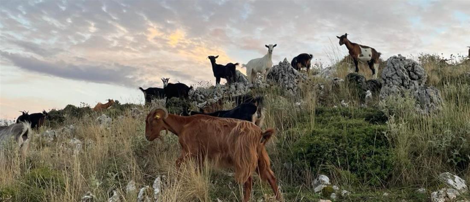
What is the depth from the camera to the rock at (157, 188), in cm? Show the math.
Opposite edges: (158, 176), (158, 201)
True size parallel to the image plane ≈ 37.4 cm
Size in the image = 201 - 176 = 25 px
Focal length ≈ 390 px
Distance = focal length · true size / size in the image = 390 · 37.4 / 25 = 583.4 cm
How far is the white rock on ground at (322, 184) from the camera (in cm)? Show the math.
Opposite edges: (313, 189), (329, 178)
True size parallel to the image plane ≈ 29.9 cm
Size in the image = √((329 - 313)² + (189 - 178)²) = 19 px
Distance = focal length · true size / size in the image = 390 · 29.9 / 19 = 613.7 cm
